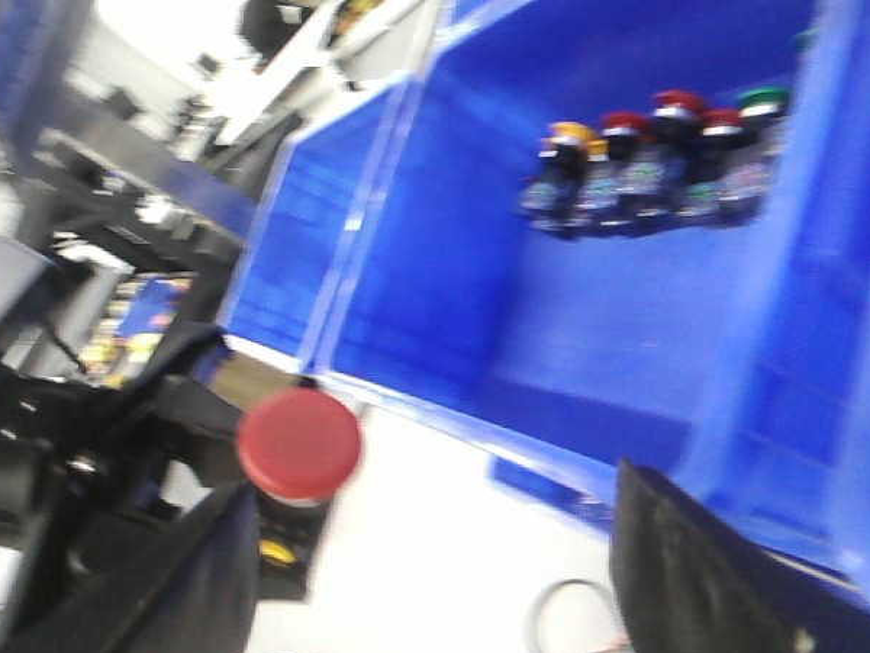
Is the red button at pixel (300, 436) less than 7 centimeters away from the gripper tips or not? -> no
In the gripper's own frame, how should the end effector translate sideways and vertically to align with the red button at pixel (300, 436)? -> left: 4.0 centimeters, down: 3.6 centimeters
